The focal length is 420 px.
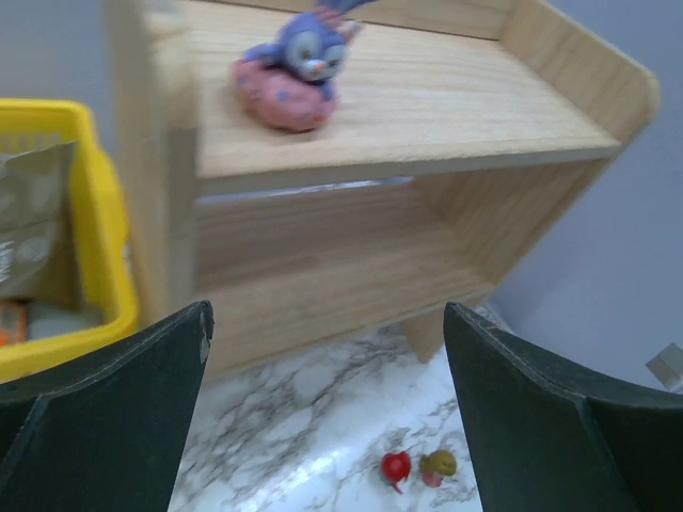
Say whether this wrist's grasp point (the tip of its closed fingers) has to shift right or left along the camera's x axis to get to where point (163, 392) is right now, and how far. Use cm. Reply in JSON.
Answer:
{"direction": "left", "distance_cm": 4.2}

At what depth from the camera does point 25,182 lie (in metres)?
0.429

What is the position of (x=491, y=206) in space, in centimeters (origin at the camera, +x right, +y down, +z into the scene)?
(17.9, -6.7, 50.7)

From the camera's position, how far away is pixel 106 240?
1.211ft

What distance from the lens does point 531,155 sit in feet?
1.017

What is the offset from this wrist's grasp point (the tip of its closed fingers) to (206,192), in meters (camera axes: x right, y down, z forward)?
(-0.058, -0.051, 0.046)

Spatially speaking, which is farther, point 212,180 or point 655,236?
point 655,236

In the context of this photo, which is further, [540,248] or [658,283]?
[540,248]

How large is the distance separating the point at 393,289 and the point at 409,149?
0.240m

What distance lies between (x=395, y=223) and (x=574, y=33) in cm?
27.3

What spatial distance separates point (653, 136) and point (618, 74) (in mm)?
272

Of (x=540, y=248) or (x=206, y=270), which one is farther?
(x=540, y=248)

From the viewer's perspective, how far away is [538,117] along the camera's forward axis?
35.1 centimetres

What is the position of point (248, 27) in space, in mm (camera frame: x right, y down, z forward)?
(-68, -166, 295)

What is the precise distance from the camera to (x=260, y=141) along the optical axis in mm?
213

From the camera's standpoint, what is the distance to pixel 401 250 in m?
0.516

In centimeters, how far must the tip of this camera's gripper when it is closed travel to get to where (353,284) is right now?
30.9

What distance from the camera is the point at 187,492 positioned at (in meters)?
0.471

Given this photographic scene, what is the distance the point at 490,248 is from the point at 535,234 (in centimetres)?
6.6

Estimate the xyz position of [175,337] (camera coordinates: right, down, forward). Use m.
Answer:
(-0.049, 0.022, 0.120)

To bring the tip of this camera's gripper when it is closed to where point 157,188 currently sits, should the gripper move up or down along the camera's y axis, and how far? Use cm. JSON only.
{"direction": "up", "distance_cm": 5.4}

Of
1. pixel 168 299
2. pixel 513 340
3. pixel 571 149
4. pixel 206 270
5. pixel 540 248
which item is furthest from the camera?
pixel 540 248

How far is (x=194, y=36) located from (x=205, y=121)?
9.2cm

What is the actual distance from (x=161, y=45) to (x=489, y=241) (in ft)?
1.452

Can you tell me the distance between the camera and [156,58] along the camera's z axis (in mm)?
159

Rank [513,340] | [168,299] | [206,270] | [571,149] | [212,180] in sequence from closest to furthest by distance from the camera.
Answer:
[513,340] → [212,180] → [168,299] → [571,149] → [206,270]

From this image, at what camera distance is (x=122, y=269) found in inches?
13.93
